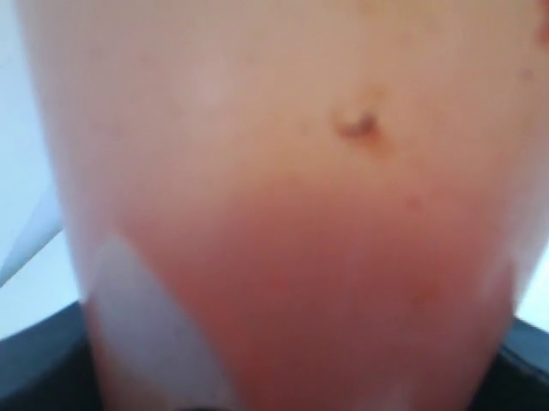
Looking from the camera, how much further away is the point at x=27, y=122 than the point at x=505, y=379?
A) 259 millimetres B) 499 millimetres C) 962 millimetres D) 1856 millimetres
A)
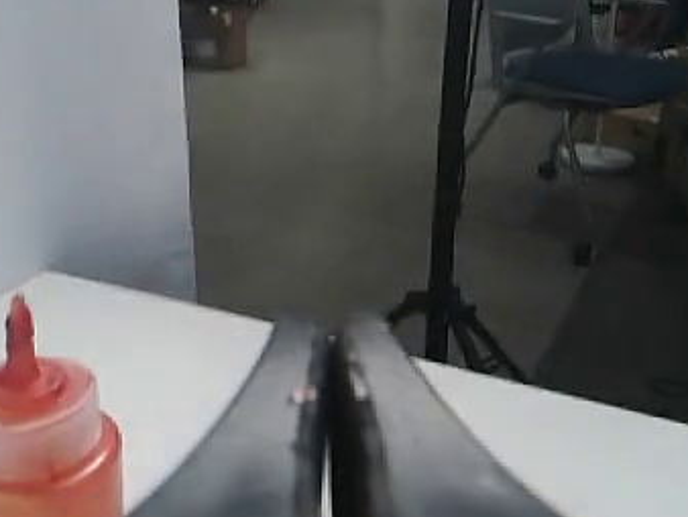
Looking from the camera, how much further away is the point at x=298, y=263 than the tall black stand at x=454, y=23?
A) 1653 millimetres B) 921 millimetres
A)
